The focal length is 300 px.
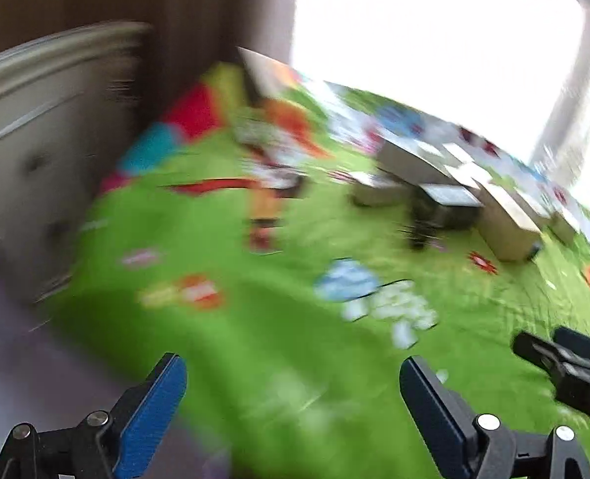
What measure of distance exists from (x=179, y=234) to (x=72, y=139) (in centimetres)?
28.6

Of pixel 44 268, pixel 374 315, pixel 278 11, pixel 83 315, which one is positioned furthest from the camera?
pixel 278 11

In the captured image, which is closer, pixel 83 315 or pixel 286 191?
pixel 83 315

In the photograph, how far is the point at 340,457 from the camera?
13.4 centimetres

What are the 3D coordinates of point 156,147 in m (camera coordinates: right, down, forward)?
(-0.128, -0.090, 0.256)

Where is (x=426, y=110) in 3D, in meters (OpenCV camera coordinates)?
(0.274, -0.278, 0.558)

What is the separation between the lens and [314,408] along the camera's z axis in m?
0.154

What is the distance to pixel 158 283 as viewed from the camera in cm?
17.7

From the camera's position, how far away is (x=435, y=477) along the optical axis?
0.123m

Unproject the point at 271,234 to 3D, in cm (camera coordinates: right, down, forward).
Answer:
(-2.1, -0.5, 26.9)

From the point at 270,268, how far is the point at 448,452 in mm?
190

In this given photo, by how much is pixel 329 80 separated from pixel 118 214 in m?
0.539

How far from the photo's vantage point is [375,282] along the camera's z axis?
0.240m

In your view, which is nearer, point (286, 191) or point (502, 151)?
point (286, 191)

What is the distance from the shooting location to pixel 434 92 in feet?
1.760

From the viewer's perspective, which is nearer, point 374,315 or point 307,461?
point 307,461

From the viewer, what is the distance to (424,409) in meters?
0.076

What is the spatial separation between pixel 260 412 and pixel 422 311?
0.484ft

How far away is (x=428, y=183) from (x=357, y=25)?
0.415 metres

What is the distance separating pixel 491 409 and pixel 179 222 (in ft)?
0.900

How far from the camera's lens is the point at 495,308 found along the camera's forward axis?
0.775 ft

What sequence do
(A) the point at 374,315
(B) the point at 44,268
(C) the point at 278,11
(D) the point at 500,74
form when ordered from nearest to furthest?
(A) the point at 374,315
(B) the point at 44,268
(C) the point at 278,11
(D) the point at 500,74

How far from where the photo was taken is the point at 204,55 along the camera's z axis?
37.9 cm
